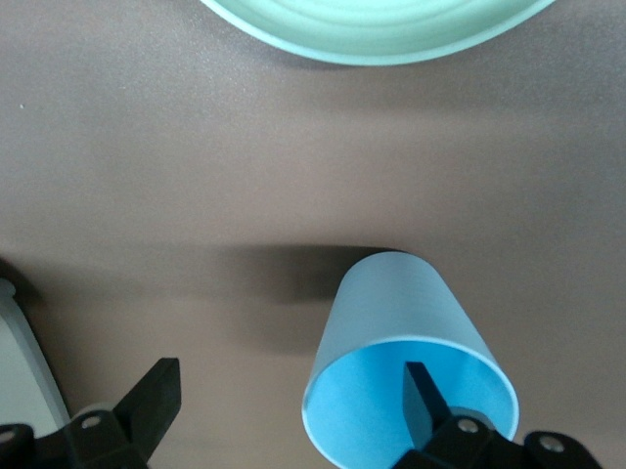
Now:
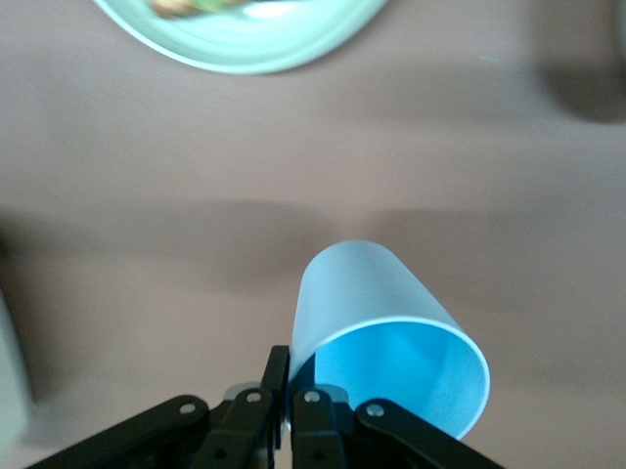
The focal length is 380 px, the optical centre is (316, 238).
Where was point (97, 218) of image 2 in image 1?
[164, 270]
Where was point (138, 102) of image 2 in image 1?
[219, 117]
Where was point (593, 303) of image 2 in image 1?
out of view
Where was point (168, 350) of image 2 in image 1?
[253, 421]
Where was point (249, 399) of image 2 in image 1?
on the gripper
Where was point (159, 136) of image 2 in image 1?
[248, 161]
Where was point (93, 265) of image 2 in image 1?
[159, 327]
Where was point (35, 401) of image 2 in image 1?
out of view
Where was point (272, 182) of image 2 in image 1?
[402, 215]
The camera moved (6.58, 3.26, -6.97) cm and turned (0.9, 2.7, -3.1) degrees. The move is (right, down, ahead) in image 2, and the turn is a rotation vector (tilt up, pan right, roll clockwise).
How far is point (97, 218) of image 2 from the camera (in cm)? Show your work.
Match in image 1: (164, 270)
Lens distortion: small
Corrected for the turn = (164, 270) rotated by (-0.9, -2.7, 3.1) degrees = (141, 268)
Shift in y = 268 − 218 = 50 px
Pixels from centre = 268 − 238 = 30 px
Depth = (focal length × move down − pixels from centre × move ahead) ÷ shift = (380 × 3.26 − 30 × (-6.97)) ÷ 50 = (1238.8 − (-209.1)) ÷ 50 = 1447.9 ÷ 50 = 29.0 cm
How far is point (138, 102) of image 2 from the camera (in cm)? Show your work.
Match in image 1: (219, 117)
Lens distortion: small
Corrected for the turn = (219, 117) rotated by (-0.9, -2.7, 3.1) degrees = (207, 116)
Shift in x = 207 − 138 = 69 px
Pixels from centre = 207 − 316 = -109 px
Depth = (focal length × move right − pixels from centre × move ahead) ÷ shift = (380 × 6.58 − (-109) × (-6.97)) ÷ 69 = (2500.4 − 759.73) ÷ 69 = 1740.67 ÷ 69 = 25.2 cm
